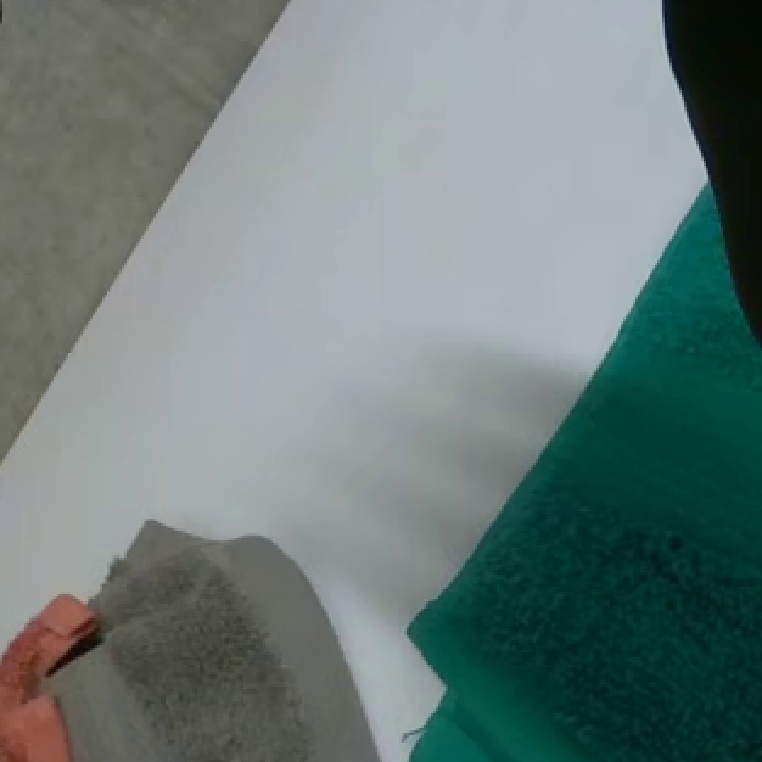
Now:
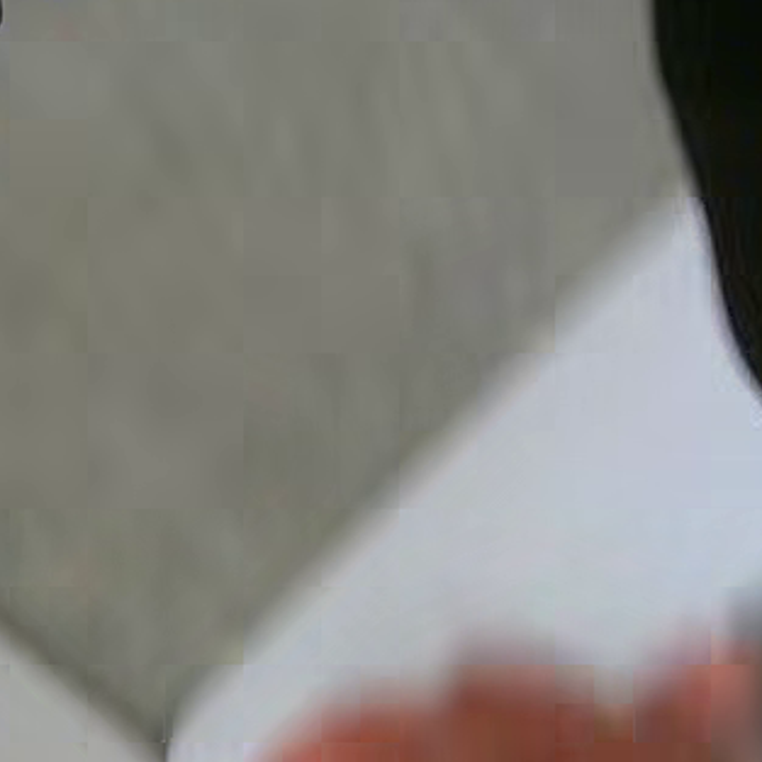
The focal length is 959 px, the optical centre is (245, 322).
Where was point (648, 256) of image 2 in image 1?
[159, 223]
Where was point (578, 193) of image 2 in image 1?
[86, 178]
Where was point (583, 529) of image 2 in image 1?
[81, 493]
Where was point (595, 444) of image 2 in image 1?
[100, 411]
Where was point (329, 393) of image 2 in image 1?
out of view
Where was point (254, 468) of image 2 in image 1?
out of view
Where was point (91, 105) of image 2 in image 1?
out of view
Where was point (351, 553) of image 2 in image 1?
out of view
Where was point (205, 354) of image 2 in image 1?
out of view
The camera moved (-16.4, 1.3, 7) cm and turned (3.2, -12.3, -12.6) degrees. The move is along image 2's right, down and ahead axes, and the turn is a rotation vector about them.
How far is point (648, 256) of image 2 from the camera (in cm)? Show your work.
Same point in image 1: (159, 223)
Lens distortion: small
With the camera's turn undone = (159, 223) rotated by (-3.2, 12.3, 12.6) degrees = (382, 283)
Shift in x = 382 - 648 = -266 px
Pixels from centre = 382 - 245 = 137 px
Depth = (focal length * move right - pixels from centre * move ahead) / shift = (959 * (-16.4) - 137 * 7) / (-266) = (-15727.6 - 959) / (-266) = -16686.6 / (-266) = 62.7 cm
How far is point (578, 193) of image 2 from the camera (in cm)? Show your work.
Same point in image 1: (86, 178)
Lens distortion: small
With the camera's turn undone = (86, 178) rotated by (-3.2, 12.3, 12.6) degrees = (321, 225)
Shift in x = 321 - 578 = -257 px
Pixels from centre = 321 - 245 = 76 px
Depth = (focal length * move right - pixels from centre * move ahead) / shift = (959 * (-16.4) - 76 * 7) / (-257) = (-15727.6 - 532) / (-257) = -16259.6 / (-257) = 63.3 cm
